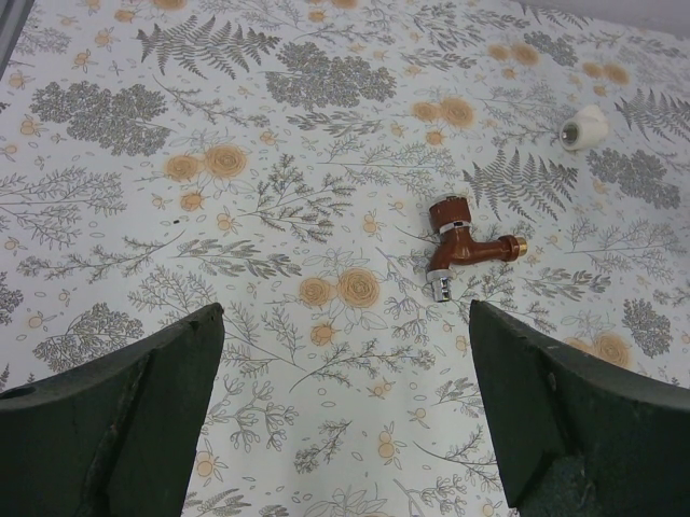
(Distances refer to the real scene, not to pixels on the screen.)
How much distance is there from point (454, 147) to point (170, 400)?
17.51 inches

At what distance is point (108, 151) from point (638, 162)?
0.62 metres

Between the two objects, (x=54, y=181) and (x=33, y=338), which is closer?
(x=33, y=338)

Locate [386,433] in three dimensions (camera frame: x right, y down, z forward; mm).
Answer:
(28, 142, 343)

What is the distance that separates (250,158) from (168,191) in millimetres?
85

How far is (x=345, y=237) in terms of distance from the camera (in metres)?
0.41

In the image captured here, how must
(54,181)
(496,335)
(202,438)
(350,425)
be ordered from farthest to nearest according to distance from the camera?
(54,181) → (350,425) → (202,438) → (496,335)

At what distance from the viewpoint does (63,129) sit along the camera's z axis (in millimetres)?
394

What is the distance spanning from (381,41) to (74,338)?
18.52 inches

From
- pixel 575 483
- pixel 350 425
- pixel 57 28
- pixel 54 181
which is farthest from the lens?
pixel 57 28

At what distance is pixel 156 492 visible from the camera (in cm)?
9.8

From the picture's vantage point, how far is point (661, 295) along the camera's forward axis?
0.46 metres

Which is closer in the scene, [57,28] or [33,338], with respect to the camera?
[33,338]

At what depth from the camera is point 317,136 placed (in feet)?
1.48

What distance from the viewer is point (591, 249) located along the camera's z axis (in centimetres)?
46.5

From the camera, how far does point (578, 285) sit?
44.2cm

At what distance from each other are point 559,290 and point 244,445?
33.6 cm

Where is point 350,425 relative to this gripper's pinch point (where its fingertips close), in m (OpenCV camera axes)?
(0.002, 0.115, 0.191)

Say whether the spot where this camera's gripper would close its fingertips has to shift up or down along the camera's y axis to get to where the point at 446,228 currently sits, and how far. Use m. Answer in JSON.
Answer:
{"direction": "up", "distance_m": 0.049}

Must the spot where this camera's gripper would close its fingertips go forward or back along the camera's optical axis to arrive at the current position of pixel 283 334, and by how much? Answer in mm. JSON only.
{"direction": "forward", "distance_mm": 210}

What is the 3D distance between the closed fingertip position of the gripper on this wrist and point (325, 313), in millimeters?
227

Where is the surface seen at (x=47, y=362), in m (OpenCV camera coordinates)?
(-0.228, 0.077, 0.314)

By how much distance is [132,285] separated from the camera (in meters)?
0.35

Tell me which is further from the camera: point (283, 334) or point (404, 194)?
point (404, 194)

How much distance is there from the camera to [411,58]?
53.1cm

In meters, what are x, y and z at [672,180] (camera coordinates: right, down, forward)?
(0.413, -0.102, 0.538)
